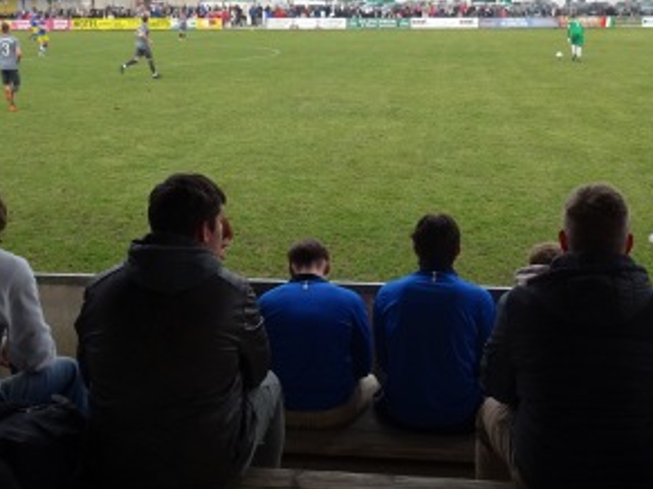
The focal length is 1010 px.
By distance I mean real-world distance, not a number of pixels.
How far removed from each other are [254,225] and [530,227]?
8.74 feet

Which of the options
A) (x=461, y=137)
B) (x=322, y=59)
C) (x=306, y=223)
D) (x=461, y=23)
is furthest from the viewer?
(x=461, y=23)

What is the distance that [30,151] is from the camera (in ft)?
45.9

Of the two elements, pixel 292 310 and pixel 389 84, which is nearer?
pixel 292 310

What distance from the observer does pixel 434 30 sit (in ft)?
174

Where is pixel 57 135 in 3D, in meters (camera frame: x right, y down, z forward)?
(-4.09, -1.66, 15.32)

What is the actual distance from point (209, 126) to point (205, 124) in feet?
0.96

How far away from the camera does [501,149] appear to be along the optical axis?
13.4 meters

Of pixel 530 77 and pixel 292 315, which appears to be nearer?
pixel 292 315

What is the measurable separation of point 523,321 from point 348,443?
4.84 feet

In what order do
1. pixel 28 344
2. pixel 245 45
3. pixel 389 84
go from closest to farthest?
pixel 28 344, pixel 389 84, pixel 245 45

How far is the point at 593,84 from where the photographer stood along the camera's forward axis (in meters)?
21.3

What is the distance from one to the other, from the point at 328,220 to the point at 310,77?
14.2 metres

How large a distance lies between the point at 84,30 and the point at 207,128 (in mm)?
45098

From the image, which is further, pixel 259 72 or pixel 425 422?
pixel 259 72

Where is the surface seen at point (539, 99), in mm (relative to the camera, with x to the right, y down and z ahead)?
(3974, -2698, 18575)

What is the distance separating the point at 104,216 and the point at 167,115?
7406 millimetres

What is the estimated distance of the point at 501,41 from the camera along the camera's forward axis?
3946 cm

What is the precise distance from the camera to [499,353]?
10.5ft

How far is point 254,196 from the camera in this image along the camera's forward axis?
36.1 feet

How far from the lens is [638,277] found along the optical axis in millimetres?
3027

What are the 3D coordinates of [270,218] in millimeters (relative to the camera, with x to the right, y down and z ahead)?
(-559, -261, 10066)

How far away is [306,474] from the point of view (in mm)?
3474
